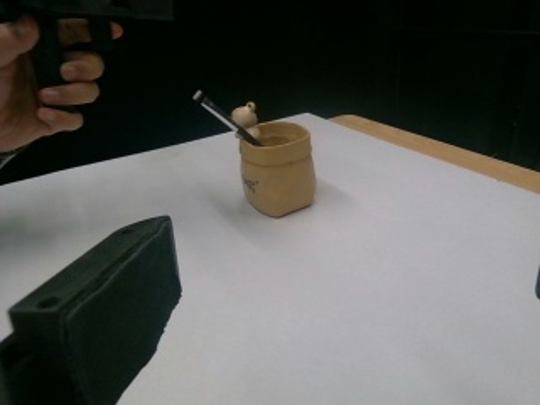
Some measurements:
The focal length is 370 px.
**How much jaw opening does the pot require? Round it.**
7 centimetres

**What's the distance to the pot from the camera position? Round it.**
35 centimetres

**The length of the pot is what? Round it.**
10 centimetres

**Give the depth of the thin dark stick relative to the camera. Round it.**
34 centimetres

